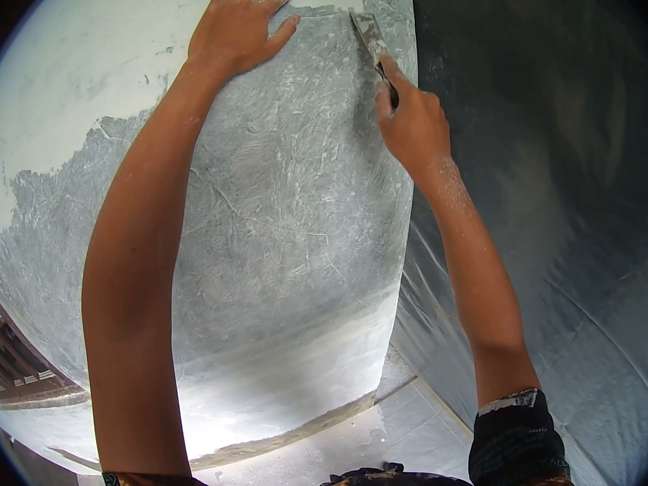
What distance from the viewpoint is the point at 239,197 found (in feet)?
1.02

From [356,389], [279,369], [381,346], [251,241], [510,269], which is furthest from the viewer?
[356,389]

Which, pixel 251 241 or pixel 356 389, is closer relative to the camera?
pixel 251 241

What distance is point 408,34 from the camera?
0.26 m

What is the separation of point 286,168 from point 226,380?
50.1cm

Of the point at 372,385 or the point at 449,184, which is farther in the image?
the point at 372,385

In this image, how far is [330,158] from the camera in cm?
34.0

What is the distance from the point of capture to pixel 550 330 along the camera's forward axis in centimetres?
34.1

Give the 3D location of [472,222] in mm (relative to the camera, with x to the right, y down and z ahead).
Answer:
(155, -22, 227)

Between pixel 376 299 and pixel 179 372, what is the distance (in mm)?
490

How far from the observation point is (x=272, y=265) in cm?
39.4

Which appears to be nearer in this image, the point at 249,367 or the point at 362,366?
the point at 249,367

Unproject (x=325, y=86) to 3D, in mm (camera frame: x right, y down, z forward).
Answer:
(0, -204, 278)

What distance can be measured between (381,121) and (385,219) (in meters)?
0.23

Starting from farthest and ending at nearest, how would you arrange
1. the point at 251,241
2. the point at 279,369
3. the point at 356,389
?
the point at 356,389 > the point at 279,369 > the point at 251,241

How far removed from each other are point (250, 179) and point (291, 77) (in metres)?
0.14

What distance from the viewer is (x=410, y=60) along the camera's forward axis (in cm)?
29.2

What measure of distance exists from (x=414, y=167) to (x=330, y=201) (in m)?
0.17

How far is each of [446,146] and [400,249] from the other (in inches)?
12.11

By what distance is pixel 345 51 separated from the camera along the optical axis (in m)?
0.26

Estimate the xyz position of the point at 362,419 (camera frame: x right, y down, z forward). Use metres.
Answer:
(0.225, 1.091, 1.243)

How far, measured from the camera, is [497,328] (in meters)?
0.22

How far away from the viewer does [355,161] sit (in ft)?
1.18
